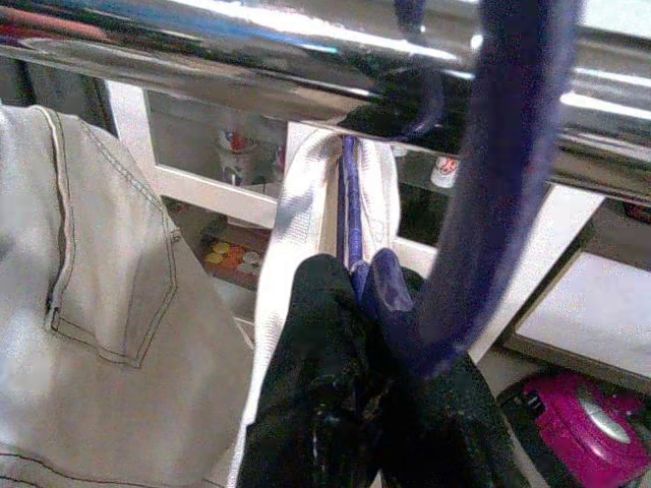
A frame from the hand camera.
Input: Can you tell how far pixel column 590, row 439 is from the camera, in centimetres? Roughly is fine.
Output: 77 cm.
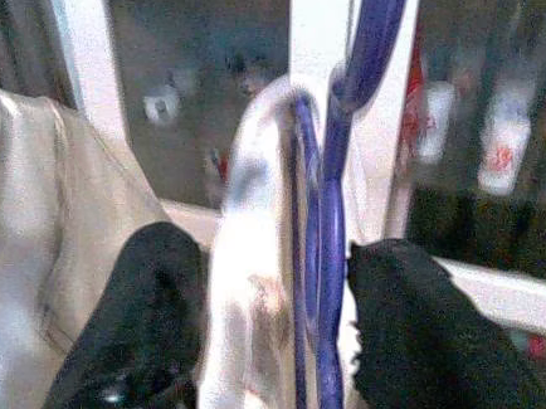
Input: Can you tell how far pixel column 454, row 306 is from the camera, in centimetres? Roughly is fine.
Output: 7 cm.
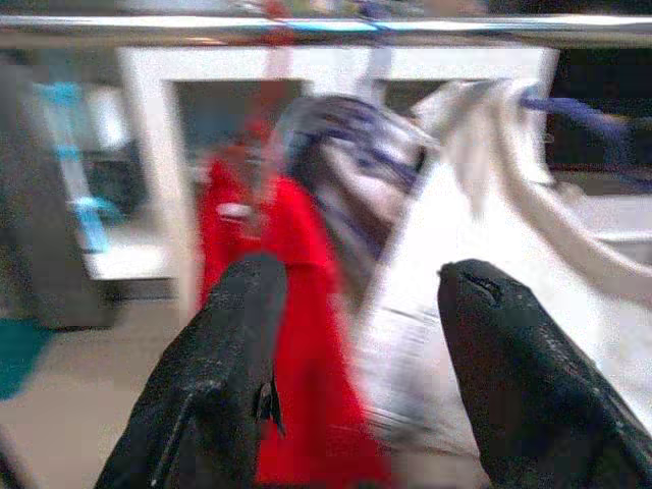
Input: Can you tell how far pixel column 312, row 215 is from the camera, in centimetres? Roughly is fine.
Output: 25 cm.
